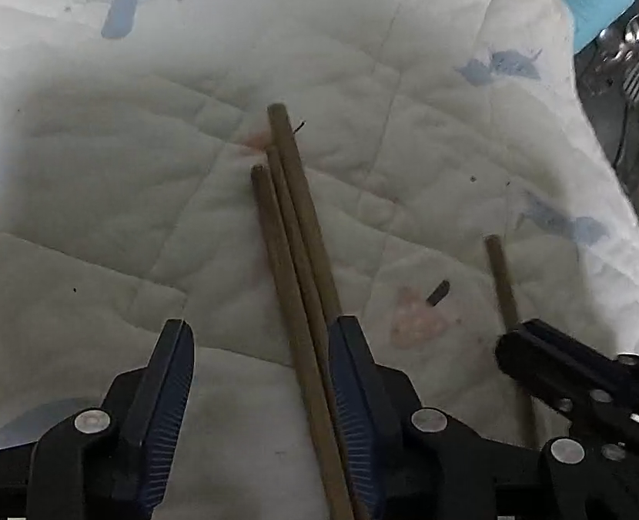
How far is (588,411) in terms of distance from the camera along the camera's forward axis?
12.8cm

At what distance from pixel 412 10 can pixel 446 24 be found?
0.025 meters

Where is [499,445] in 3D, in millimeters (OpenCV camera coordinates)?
(34, 35, 80)

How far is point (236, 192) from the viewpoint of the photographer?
0.171 meters

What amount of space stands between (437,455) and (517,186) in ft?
0.633

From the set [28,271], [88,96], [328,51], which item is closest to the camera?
[28,271]

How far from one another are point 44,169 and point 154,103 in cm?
5.0

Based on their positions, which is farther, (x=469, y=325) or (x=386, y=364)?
(x=469, y=325)

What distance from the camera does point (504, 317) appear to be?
201 mm

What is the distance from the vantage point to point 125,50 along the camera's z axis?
0.169 m

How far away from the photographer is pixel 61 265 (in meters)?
0.137

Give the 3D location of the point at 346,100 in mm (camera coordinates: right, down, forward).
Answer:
(13, -71, 206)

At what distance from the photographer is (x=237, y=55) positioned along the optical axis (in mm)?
190

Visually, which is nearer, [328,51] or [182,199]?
[182,199]

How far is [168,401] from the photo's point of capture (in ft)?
0.319

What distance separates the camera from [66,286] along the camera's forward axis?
136 millimetres

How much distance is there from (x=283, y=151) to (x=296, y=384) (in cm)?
8.7

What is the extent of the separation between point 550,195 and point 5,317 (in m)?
0.264

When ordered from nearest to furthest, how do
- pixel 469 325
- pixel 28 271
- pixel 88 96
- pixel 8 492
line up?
pixel 8 492 < pixel 28 271 < pixel 88 96 < pixel 469 325

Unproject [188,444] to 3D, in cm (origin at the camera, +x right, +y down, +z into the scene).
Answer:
(-3.9, 5.8, 13.7)

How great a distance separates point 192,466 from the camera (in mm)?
135

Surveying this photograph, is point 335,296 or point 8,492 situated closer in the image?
point 8,492

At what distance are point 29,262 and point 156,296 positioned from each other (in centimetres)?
4.4
